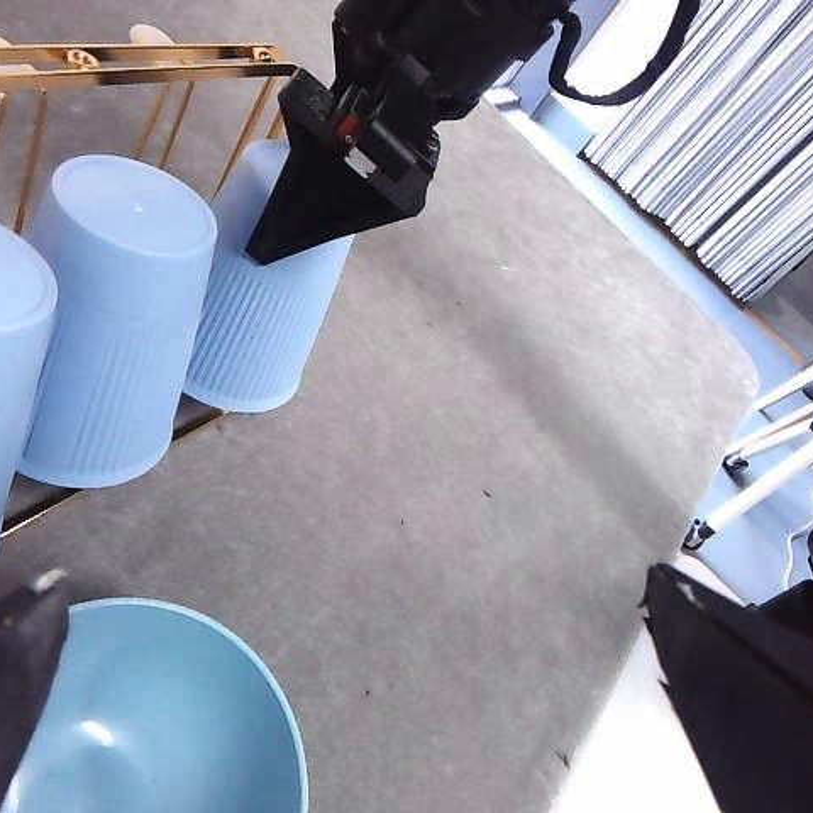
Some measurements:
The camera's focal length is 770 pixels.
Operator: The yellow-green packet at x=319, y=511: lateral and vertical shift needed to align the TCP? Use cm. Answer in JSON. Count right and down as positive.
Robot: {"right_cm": null, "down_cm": null}
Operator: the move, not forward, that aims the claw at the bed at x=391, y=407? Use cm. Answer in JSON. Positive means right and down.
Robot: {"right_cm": null, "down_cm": null}
